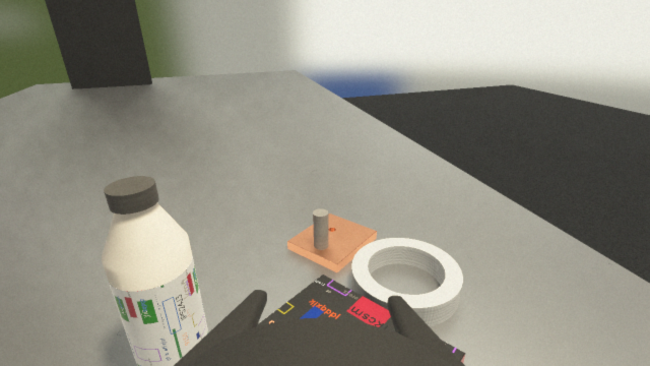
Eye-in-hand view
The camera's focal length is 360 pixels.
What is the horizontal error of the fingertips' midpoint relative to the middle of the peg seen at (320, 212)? 0.226 m
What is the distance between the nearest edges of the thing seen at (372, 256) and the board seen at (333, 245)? 0.014 m
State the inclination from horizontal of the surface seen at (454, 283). 0°
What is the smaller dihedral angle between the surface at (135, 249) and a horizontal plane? 64°
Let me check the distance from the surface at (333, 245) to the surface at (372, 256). 0.055 m
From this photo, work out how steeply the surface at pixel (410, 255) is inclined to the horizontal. 90°
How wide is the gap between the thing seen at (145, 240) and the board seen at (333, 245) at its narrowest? 0.138 m
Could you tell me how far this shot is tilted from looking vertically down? 65°
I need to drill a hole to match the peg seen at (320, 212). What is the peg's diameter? 0.017 m
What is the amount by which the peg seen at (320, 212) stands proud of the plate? 0.044 m
